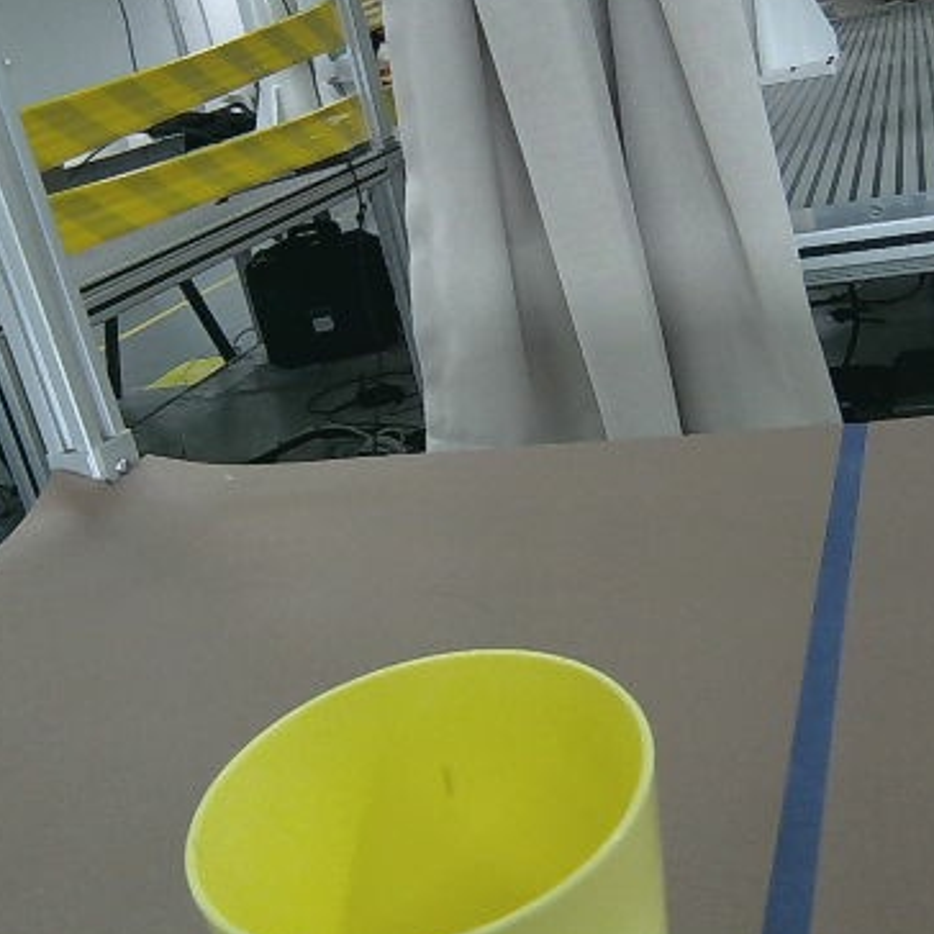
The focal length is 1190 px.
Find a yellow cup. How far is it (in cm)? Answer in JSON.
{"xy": [432, 840], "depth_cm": 22.3}
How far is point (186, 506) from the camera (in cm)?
58.0
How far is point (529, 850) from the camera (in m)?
0.221
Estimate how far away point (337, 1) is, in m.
2.240
